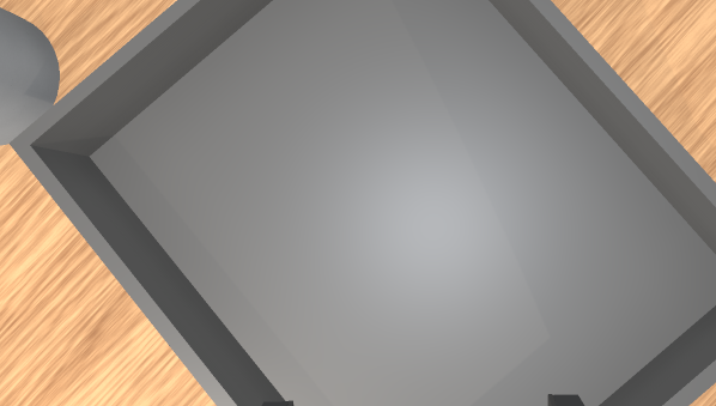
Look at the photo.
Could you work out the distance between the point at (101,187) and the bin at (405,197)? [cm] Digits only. 16.3
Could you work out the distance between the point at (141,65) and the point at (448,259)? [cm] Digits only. 18.7
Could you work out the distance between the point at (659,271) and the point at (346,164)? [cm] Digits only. 17.7
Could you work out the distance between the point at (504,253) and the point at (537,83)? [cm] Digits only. 9.4
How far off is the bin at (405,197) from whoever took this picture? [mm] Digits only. 397
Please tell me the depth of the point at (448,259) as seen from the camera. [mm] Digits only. 393
